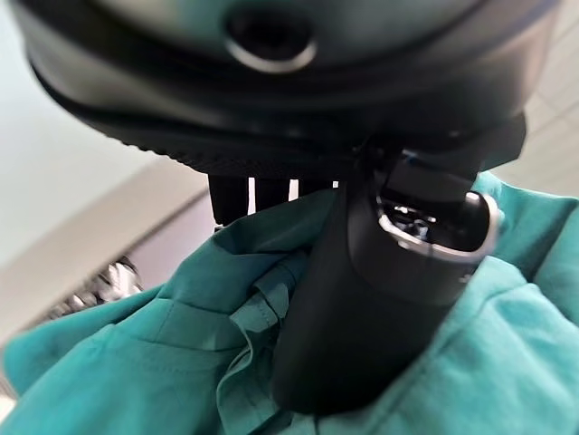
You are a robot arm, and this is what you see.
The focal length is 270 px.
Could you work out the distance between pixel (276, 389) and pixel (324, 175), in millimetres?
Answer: 61 millimetres
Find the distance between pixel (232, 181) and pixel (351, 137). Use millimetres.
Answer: 76 millimetres
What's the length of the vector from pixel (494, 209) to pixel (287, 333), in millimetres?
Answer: 58 millimetres
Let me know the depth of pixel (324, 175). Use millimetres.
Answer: 77 millimetres
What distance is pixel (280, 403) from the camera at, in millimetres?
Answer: 77 millimetres
